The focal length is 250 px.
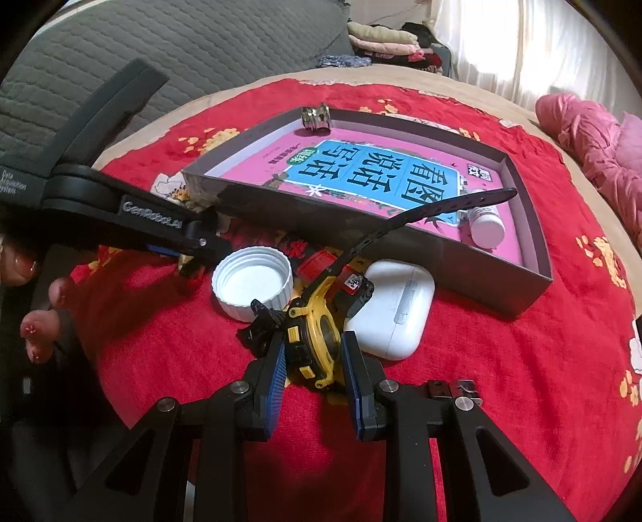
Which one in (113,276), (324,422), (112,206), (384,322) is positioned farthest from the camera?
(113,276)

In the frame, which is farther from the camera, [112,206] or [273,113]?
[273,113]

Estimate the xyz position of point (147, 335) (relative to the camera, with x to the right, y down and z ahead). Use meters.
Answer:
(-0.107, 0.038, 0.128)

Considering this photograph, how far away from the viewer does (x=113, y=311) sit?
138 mm

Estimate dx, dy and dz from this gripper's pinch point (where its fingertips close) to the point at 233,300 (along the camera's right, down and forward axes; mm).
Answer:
(-51, -21, 14)

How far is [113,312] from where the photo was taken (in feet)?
0.452

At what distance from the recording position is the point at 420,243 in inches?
5.07

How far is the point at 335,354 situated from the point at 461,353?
73 mm

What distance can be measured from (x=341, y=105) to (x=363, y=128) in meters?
0.119

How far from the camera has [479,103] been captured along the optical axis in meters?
0.591

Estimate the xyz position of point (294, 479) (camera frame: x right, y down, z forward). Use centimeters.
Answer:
(-0.9, 9.0, 8.2)

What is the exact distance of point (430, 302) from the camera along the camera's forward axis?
12.7 cm

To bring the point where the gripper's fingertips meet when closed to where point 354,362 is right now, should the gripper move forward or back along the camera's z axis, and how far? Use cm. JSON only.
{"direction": "back", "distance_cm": 4.1}

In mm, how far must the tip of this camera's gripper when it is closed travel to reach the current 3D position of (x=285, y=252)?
66

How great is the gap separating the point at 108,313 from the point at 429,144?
15.08 inches

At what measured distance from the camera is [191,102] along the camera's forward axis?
0.572 metres

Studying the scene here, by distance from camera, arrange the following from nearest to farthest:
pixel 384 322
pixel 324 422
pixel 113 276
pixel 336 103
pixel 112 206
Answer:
pixel 112 206 → pixel 324 422 → pixel 384 322 → pixel 113 276 → pixel 336 103

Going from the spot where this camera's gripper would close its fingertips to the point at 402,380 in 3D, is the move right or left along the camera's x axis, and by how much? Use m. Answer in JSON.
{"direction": "right", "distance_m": 0.042}

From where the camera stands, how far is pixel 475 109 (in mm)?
441

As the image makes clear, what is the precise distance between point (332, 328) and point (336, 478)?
71mm

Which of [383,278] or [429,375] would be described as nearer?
[429,375]

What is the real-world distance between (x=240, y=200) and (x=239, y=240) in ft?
0.102

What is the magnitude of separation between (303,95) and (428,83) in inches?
27.91

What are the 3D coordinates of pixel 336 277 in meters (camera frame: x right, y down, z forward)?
(0.010, 0.001, 0.122)

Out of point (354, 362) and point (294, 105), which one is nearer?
point (354, 362)

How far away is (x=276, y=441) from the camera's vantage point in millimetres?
93

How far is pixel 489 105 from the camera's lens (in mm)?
597
